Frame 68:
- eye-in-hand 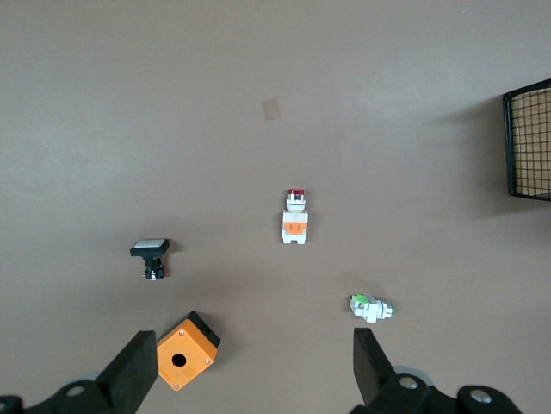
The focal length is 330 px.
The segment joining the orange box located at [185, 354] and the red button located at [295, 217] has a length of 26.0cm.
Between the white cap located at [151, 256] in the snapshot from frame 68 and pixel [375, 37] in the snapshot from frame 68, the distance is 46.3cm.
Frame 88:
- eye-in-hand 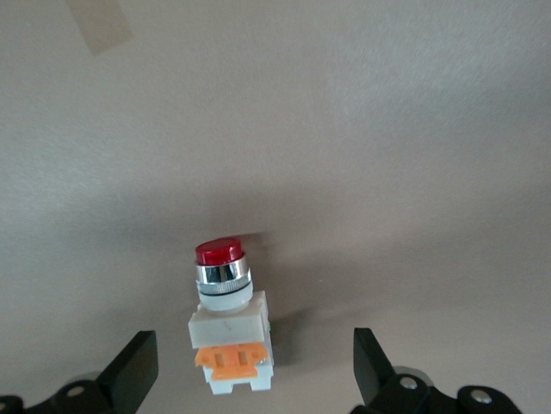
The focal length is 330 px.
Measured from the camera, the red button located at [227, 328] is 16.4cm away.
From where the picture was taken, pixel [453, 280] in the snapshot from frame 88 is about 18.5cm away.
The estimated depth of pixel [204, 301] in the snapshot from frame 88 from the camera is 16.7cm.
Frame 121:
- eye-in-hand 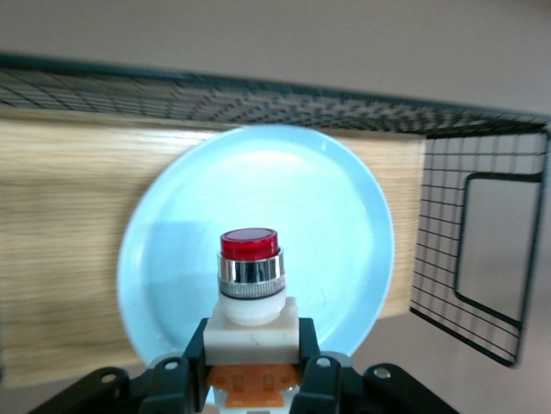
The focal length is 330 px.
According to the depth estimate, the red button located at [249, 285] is 13.0cm from the camera.
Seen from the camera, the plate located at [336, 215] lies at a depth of 27.2cm.
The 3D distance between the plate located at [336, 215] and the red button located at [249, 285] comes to 15.6cm.
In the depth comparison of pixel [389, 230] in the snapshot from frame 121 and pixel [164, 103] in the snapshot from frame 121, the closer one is pixel [164, 103] in the snapshot from frame 121.
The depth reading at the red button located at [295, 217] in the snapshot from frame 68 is 50.5cm.
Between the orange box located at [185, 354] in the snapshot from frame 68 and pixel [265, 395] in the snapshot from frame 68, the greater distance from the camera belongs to pixel [265, 395] in the snapshot from frame 68.
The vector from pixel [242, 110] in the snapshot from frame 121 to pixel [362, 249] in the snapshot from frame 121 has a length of 15.4cm.
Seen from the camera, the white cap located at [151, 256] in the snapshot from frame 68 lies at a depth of 50.1cm.
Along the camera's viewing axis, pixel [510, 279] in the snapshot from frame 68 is 54.2cm out.
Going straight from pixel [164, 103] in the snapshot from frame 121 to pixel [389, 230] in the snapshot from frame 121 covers 19.4cm.
